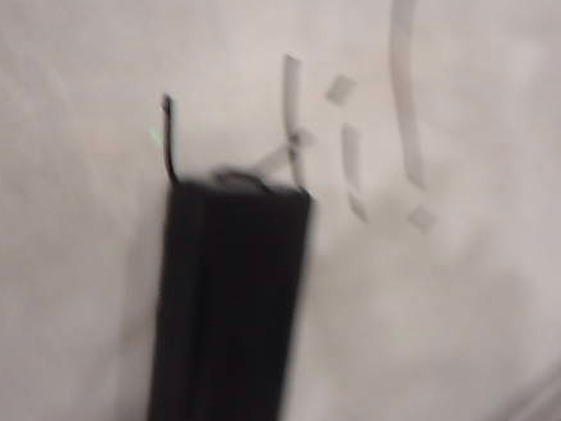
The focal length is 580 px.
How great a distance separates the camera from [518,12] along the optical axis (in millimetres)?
284

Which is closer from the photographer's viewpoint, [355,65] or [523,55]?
[355,65]

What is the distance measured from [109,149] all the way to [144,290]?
0.054 metres

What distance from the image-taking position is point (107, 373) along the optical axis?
0.214m

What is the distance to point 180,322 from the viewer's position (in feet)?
0.680

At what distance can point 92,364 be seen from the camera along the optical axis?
0.210 metres

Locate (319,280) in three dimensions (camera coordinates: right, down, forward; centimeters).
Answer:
(1.8, 3.2, 26.2)

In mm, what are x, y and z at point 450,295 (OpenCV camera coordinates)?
(95, 48, 323)

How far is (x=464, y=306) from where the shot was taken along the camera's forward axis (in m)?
0.334

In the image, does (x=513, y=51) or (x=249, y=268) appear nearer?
(x=249, y=268)

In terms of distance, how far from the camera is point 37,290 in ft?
0.624

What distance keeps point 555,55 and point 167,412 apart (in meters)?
0.262

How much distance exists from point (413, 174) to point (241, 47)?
110 mm

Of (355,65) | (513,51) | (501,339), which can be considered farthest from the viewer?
(501,339)

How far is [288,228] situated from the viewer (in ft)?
0.704

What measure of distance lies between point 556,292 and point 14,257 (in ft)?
1.120

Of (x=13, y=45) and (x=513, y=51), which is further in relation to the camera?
(x=513, y=51)

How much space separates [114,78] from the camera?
18.5 centimetres

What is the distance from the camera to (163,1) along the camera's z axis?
0.187 metres

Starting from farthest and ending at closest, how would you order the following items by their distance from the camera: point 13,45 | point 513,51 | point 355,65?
point 513,51
point 355,65
point 13,45

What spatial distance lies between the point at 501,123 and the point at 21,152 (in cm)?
23.1

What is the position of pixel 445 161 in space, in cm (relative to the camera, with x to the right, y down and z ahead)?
(8.1, -2.4, 28.5)

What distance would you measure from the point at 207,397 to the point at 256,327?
32 millimetres
